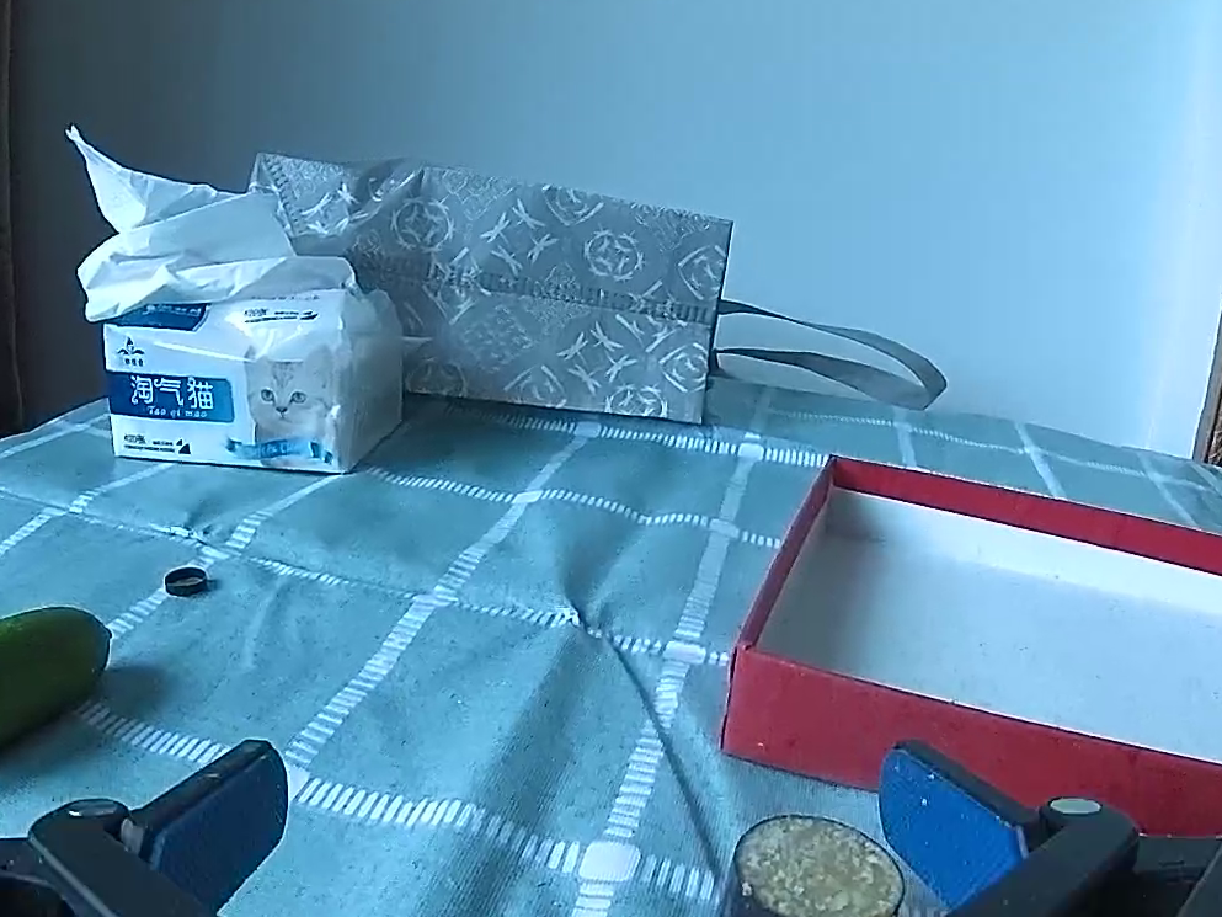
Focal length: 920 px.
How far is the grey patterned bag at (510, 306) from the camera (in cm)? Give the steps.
Real size: about 12.0 cm
Opposite edges: (499, 400), (526, 186)
Size in pixels = sqrt((526 - 499)^2 + (400 - 186)^2) = 216 px
Depth = focal length * real size / size in pixels = 920 * 12.0 / 216 = 51.1 cm
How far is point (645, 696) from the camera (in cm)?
27.1
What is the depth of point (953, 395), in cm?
75.1
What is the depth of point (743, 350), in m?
0.601
